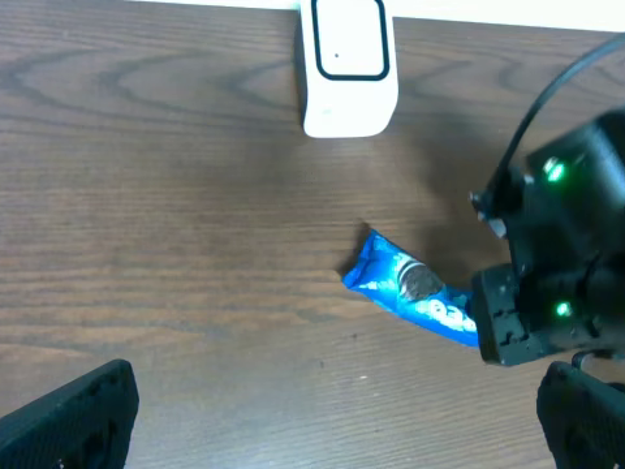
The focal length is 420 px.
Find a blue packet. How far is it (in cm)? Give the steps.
Position in the image: (388, 275)
Endpoints: (406, 318), (433, 274)
Apparent size = sqrt((433 - 406)**2 + (318 - 274)**2) = 52 px
Real size ~ 4.4 cm
Distance from the camera = focal length * real size / apparent size = 420 * 4.4 / 52 = 35.5 cm
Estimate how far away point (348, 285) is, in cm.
38.4
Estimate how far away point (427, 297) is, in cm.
35.4
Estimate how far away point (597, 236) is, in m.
0.201
